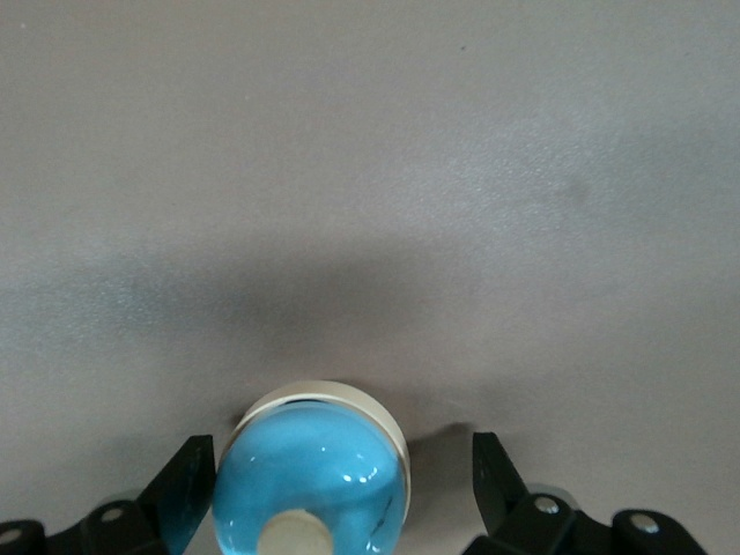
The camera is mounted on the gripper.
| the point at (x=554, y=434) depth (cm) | 15.4 |
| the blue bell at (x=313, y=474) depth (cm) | 11.9 |
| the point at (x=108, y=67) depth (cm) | 14.7 |
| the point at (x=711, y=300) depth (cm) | 14.9 |
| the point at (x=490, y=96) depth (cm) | 14.6 |
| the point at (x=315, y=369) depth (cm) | 15.4 |
